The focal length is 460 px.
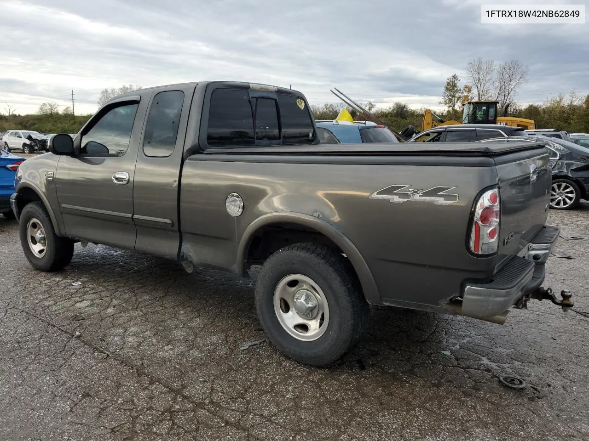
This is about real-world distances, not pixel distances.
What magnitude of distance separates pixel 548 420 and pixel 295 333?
1577 mm

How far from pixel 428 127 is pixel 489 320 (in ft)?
65.9

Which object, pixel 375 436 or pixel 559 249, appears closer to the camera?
pixel 375 436

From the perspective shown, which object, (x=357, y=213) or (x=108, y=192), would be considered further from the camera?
(x=108, y=192)

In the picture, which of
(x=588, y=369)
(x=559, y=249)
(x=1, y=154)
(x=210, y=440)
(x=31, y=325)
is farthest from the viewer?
(x=1, y=154)

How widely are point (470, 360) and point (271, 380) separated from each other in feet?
4.67

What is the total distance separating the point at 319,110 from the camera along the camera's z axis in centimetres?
4916

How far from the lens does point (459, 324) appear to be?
3.90 m

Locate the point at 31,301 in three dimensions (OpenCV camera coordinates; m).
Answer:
(-2.50, 0.77, 4.40)

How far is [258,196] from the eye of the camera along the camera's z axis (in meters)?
3.19

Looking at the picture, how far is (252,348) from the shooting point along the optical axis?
346 centimetres

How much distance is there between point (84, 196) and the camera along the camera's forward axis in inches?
175

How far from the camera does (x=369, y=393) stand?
2.87 m

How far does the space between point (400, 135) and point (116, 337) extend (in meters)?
12.4

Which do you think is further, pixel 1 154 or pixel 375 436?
pixel 1 154

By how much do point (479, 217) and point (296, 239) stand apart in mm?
1419

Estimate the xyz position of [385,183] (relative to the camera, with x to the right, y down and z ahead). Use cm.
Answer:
(52, -21, 263)

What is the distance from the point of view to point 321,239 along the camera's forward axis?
325 cm

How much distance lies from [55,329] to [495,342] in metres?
3.50

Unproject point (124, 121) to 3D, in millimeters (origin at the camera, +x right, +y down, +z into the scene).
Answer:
(-1585, -918, 4293)

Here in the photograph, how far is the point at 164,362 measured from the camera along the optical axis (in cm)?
324

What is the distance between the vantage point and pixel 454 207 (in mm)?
2432

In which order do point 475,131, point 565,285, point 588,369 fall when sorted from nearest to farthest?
point 588,369
point 565,285
point 475,131
